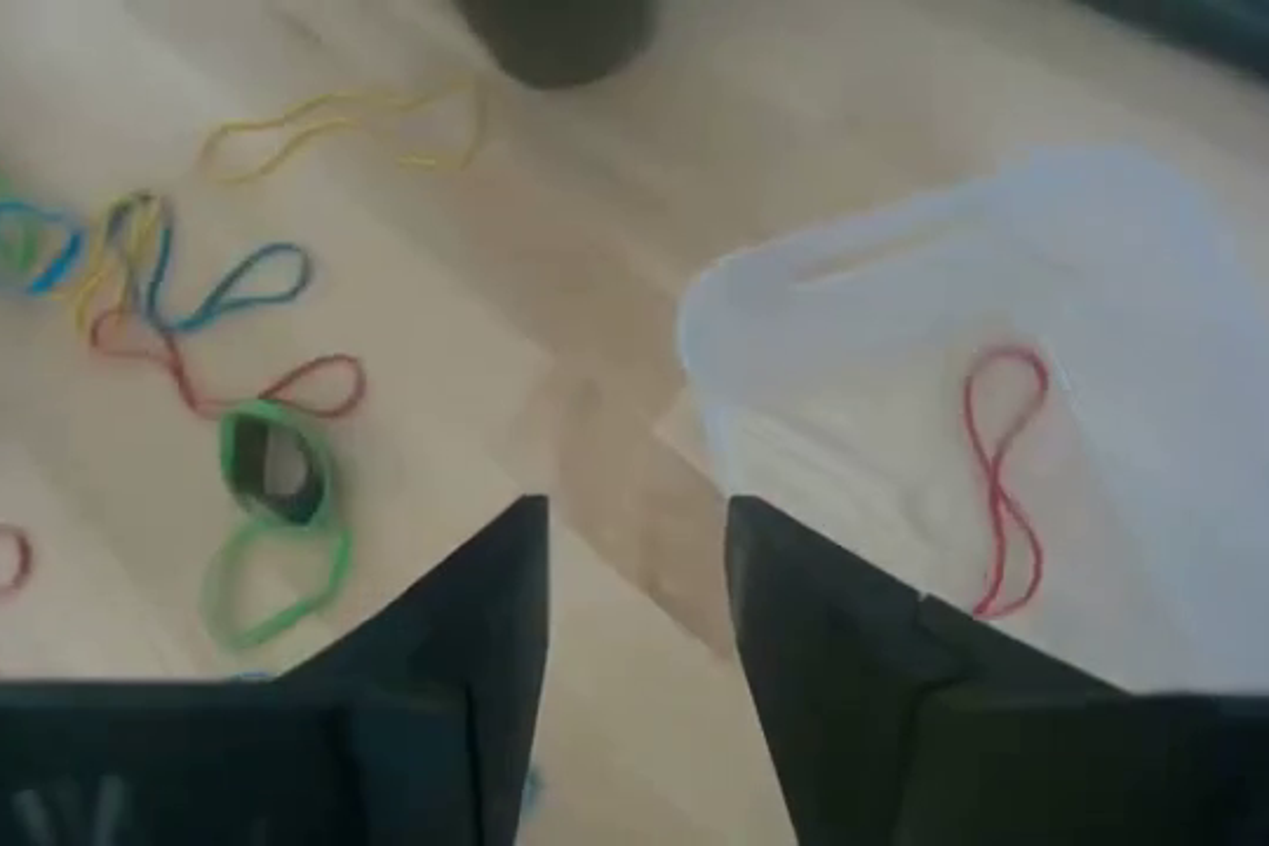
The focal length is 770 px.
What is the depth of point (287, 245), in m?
0.350
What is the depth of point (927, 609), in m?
0.071
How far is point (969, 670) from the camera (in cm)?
6.0
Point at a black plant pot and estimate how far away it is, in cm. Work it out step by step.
Location: (562, 43)
Opposite edges: (487, 44), (645, 44)
Apparent size = 645 - 487 = 158 px
Physical size ≈ 6.7 cm
Depth = focal length × physical size / apparent size = 770 × 6.7 / 158 = 32.7 cm
